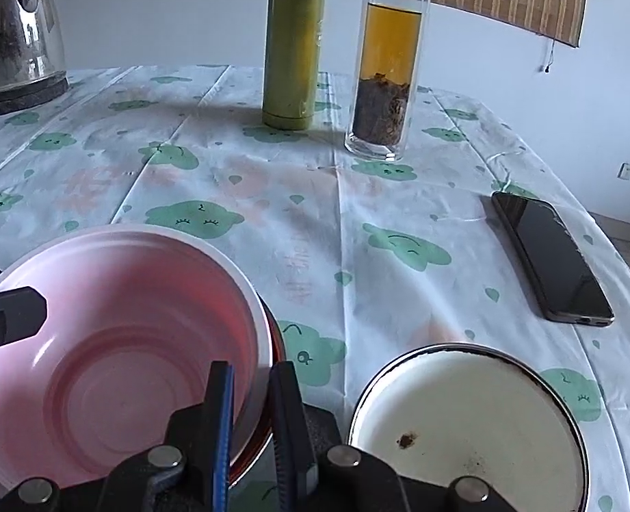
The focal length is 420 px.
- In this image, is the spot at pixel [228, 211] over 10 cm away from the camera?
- Yes
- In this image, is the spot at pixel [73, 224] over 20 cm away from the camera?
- Yes
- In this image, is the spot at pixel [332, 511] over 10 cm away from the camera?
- No
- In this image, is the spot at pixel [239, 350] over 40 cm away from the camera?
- No
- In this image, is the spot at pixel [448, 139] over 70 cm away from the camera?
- No
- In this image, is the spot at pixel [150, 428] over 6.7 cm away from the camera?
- Yes
